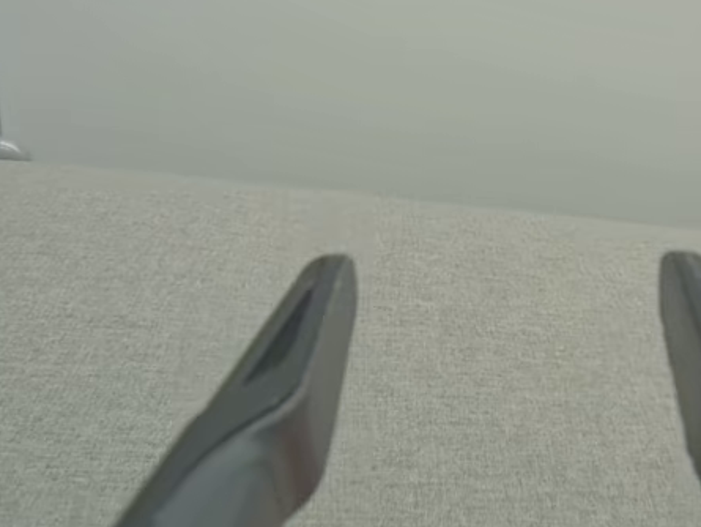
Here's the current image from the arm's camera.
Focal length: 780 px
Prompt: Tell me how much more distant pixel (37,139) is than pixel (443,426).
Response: 43.8 centimetres

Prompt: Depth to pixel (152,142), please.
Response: 72.1 centimetres

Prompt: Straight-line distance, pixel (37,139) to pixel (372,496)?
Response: 57.7 centimetres

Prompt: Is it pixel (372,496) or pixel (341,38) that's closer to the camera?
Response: Pixel (372,496)

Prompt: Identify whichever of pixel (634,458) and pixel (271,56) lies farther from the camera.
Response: Pixel (271,56)

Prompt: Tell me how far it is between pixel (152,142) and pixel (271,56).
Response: 14.1 centimetres

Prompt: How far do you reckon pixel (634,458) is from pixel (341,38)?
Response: 46.6 centimetres

